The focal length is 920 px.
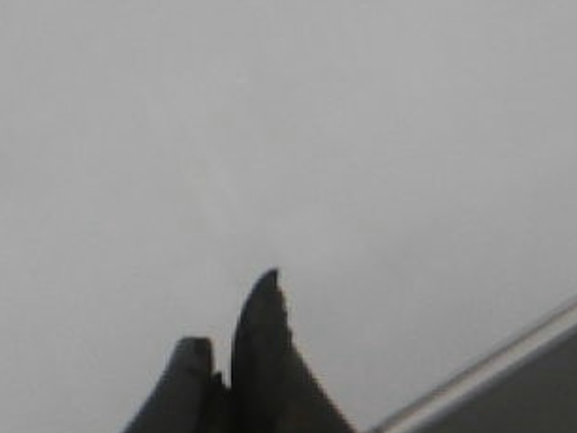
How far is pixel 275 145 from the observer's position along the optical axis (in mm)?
407

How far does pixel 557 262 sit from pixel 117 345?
24.4 cm

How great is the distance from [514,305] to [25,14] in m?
0.297

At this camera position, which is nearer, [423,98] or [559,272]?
[423,98]

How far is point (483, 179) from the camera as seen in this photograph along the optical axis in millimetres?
466

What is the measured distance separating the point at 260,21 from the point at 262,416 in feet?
1.020

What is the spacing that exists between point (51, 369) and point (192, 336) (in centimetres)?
6.4

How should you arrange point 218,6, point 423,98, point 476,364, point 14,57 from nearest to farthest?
point 14,57 < point 218,6 < point 423,98 < point 476,364

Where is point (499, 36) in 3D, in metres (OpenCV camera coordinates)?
(0.099, -0.085, 0.443)

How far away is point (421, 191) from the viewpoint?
45.1 cm

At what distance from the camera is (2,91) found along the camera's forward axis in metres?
0.345

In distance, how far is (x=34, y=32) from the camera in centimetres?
34.3

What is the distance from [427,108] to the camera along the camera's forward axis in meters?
0.438

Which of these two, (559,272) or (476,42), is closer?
(476,42)

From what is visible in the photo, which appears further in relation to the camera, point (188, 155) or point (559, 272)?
point (559, 272)

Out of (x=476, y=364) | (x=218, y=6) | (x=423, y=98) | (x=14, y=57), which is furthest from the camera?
(x=476, y=364)

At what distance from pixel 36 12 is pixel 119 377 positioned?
0.530 feet

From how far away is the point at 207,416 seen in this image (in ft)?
0.298

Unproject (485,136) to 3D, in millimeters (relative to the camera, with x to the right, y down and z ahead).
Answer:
(96, -39, 459)

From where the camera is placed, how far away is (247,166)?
404 millimetres

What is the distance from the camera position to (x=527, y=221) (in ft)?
1.600

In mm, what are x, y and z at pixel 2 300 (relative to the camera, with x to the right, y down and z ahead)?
(-116, 34, 371)

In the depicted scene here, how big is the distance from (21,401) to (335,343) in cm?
15.2
